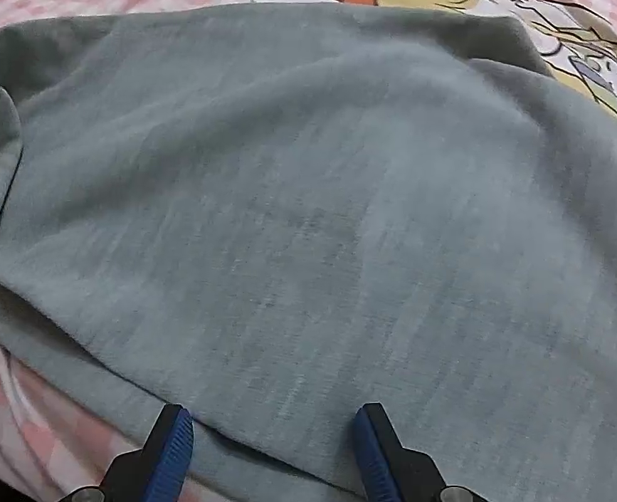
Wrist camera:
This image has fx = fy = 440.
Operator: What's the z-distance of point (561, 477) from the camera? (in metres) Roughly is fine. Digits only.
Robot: 0.11
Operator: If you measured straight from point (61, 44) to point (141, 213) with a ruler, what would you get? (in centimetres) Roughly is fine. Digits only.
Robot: 13
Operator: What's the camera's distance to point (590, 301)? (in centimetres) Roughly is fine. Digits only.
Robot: 13
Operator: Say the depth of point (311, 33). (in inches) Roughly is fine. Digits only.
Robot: 7
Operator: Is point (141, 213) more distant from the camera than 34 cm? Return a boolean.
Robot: False
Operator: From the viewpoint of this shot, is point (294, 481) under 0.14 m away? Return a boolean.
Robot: True
